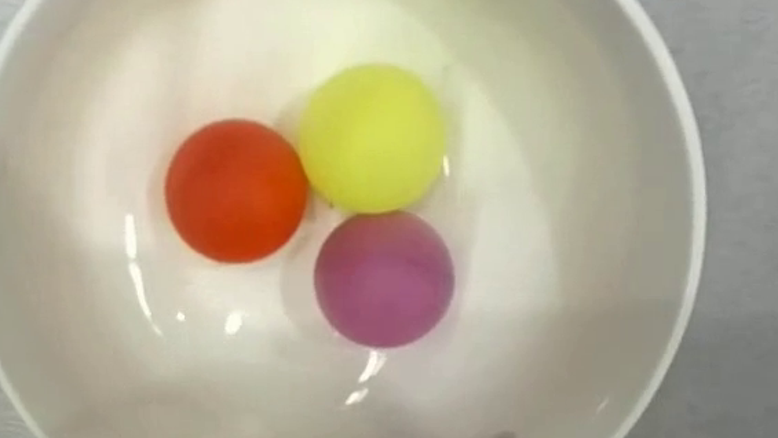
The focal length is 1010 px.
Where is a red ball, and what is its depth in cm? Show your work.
Position in the image: (237, 190)
Opposite edges: (164, 192), (309, 192)
Size in pixels = 309 - 164 = 145 px
True size ~ 3.9 cm
Depth = focal length * true size / size in pixels = 1010 * 3.9 / 145 = 27.2 cm
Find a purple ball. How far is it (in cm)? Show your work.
Position in the image: (383, 281)
Opposite edges: (314, 286), (454, 276)
Size in pixels = sqrt((454 - 314)**2 + (286 - 276)**2) = 140 px
True size ~ 3.8 cm
Depth = focal length * true size / size in pixels = 1010 * 3.8 / 140 = 27.4 cm
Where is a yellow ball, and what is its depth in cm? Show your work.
Position in the image: (375, 138)
Opposite edges: (296, 139), (448, 139)
Size in pixels = 448 - 296 = 152 px
True size ~ 3.9 cm
Depth = focal length * true size / size in pixels = 1010 * 3.9 / 152 = 25.9 cm
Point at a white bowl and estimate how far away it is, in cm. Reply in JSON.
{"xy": [555, 201], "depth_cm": 27.6}
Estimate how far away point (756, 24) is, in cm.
27.7
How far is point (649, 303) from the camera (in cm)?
24.7
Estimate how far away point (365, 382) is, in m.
0.309
